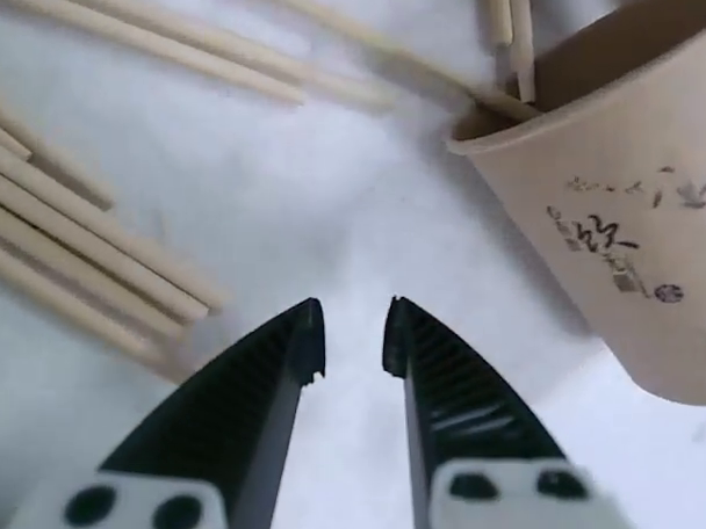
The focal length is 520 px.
(1) Depth of the counter at column 331, row 215 from the viewer? Report lengths in centimeters. Format: JSON
Solution: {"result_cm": 16.1}
(2) Depth reading at the surface at column 411, row 22? Report lengths in centimeters. Format: JSON
Solution: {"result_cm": 16.7}
(3) Is the surface at column 89, row 415 or the surface at column 242, row 361 the nearer one? Format: JSON
Solution: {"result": "surface at column 242, row 361"}
(4) How far does the counter at column 331, row 215 sit from the surface at column 16, row 209? Report lengths in centimeters. Format: JSON
Solution: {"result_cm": 8.4}
(5) What's the range from the camera to the surface at column 16, row 209? Report lengths in centimeters. Format: JSON
Solution: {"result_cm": 13.8}
(6) What's the camera depth reading for the surface at column 287, row 17? Report lengths in centimeters. Format: JSON
Solution: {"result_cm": 15.6}
